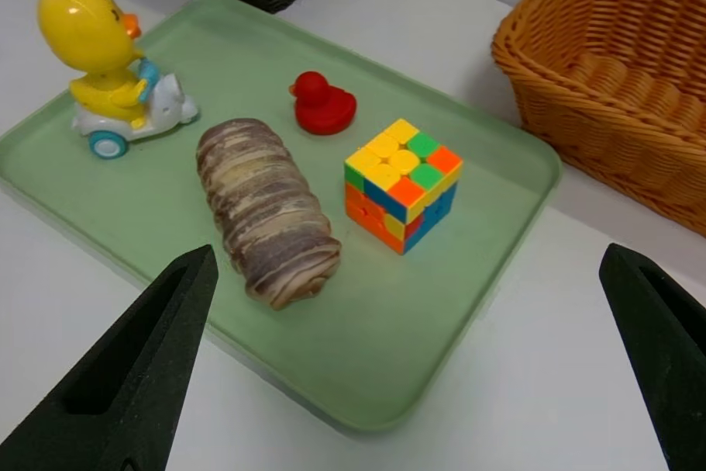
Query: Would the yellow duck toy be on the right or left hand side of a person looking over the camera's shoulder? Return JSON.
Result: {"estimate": "left"}
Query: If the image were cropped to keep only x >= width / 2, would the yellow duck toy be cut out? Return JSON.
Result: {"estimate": "yes"}
